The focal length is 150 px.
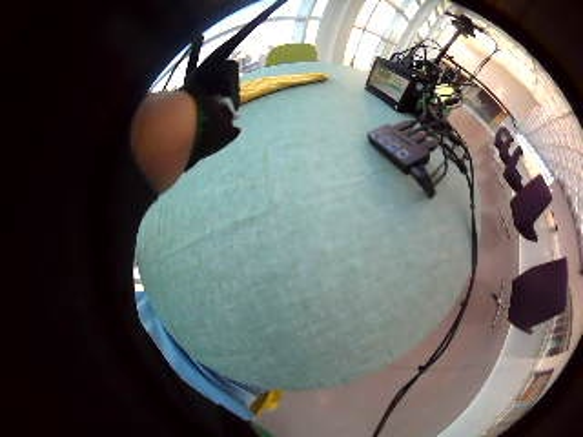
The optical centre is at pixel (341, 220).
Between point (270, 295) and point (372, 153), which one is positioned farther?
point (372, 153)

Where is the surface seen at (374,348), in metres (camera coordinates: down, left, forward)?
(0.134, -0.034, 0.114)

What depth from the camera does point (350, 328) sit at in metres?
0.119

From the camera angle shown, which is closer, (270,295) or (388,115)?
(270,295)

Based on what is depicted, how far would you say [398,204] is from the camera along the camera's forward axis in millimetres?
170

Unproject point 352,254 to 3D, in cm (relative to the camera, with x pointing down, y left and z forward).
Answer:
(3.2, -1.0, 14.1)

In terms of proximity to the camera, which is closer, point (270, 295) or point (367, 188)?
point (270, 295)

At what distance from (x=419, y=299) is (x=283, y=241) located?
0.160 meters

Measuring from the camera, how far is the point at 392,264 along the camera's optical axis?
0.146 m

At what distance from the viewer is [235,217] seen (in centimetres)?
13.6

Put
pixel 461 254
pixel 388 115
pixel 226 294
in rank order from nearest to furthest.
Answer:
pixel 226 294
pixel 461 254
pixel 388 115

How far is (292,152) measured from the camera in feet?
0.575

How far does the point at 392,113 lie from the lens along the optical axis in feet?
0.820

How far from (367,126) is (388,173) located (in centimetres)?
10.0

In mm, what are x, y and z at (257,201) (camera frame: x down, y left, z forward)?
(-21, 92, 147)

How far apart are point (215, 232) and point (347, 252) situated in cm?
14.6

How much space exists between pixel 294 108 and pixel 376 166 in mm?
189

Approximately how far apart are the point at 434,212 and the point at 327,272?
15.6 cm

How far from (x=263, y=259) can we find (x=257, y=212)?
5.1cm

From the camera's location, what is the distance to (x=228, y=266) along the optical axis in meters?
0.117

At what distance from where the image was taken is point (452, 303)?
0.140 m

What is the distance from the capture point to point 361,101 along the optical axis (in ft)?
0.825

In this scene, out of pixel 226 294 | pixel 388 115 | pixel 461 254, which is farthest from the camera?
pixel 388 115
